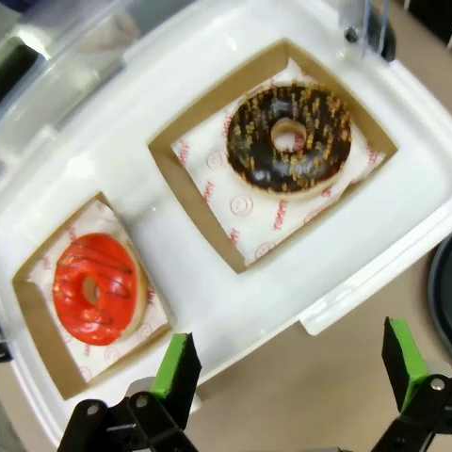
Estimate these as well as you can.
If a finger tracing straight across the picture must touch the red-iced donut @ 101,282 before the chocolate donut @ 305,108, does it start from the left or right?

left

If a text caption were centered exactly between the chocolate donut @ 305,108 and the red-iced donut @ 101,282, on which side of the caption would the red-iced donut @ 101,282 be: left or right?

left

